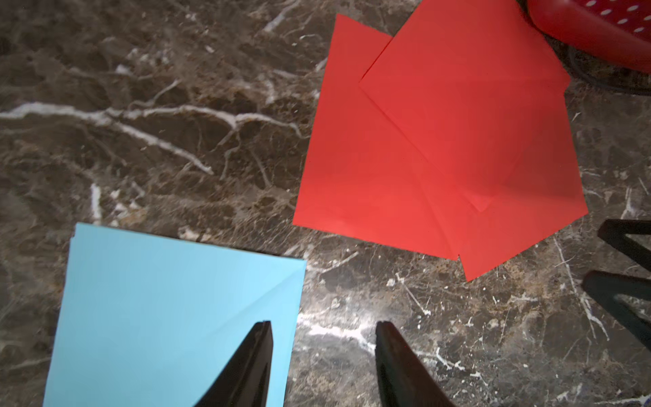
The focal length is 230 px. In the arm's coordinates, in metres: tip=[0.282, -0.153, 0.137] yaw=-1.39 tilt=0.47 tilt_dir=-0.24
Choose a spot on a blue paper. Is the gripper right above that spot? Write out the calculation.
Blue paper: pixel (163, 306)
Where the gripper would land: (296, 254)
Error right in the image ≈ -0.115 m
Error up in the image ≈ -0.037 m
Image right, in the arm's axes = (cos(yaw), sin(yaw)) = (cos(-1.39), sin(-1.39)) = (0.180, -0.984)
Image up, in the arm's axes = (-sin(yaw), cos(yaw)) = (0.984, 0.180)
Move = error right * image right + error up * image up = -0.115 * (0.180, -0.984) + (-0.037) * (0.984, 0.180) = (-0.057, 0.106) m
New position = tip + move = (0.282, -0.153) + (-0.057, 0.106) = (0.225, -0.047) m
Distance to move = sqrt((-0.057)^2 + 0.106^2) = 0.120 m
Lined up (within 0.02 m)? 0.120 >= 0.02, so no
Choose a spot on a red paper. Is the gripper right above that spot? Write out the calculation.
Red paper: pixel (464, 78)
Where the gripper would land: (296, 254)
Error right in the image ≈ 0.178 m
Error up in the image ≈ 0.169 m
Image right, in the arm's axes = (cos(yaw), sin(yaw)) = (cos(-1.39), sin(-1.39)) = (0.180, -0.984)
Image up, in the arm's axes = (-sin(yaw), cos(yaw)) = (0.984, 0.180)
Move = error right * image right + error up * image up = 0.178 * (0.180, -0.984) + 0.169 * (0.984, 0.180) = (0.198, -0.145) m
New position = tip + move = (0.282, -0.153) + (0.198, -0.145) = (0.480, -0.298) m
Distance to move = sqrt(0.198^2 + (-0.145)^2) = 0.245 m
Lined up (within 0.02 m)? 0.245 >= 0.02, so no
